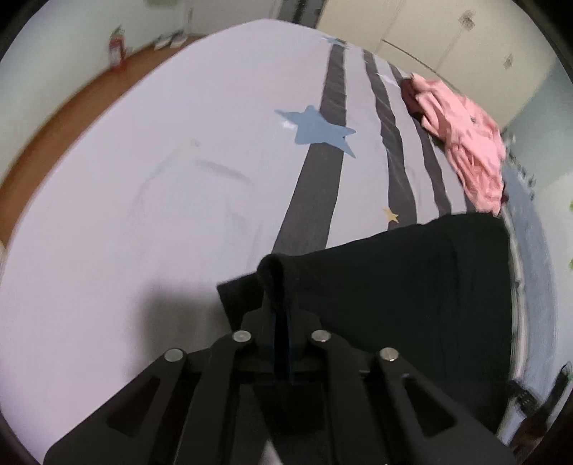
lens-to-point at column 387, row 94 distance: 366mm
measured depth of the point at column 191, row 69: 261mm
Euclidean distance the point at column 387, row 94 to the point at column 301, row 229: 411mm
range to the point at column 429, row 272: 168mm
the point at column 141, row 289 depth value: 134mm
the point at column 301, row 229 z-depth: 181mm
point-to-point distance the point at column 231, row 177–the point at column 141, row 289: 120mm
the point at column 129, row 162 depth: 172mm
